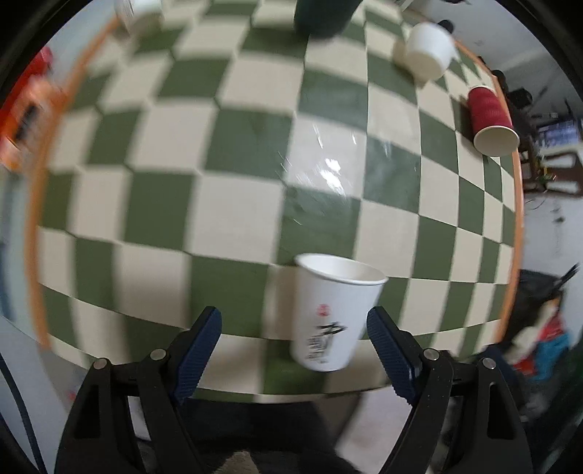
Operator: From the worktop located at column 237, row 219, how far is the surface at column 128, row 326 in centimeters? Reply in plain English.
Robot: Roughly 16.4 cm.
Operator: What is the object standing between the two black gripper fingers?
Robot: It is a pale cup with some printed markings on its side.
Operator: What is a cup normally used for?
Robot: Holding drinks
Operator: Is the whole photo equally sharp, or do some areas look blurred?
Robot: Some areas look blurred, especially toward the left side and the edges of the photo.
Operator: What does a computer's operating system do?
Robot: It manages the computer's hardware and lets other programs run.
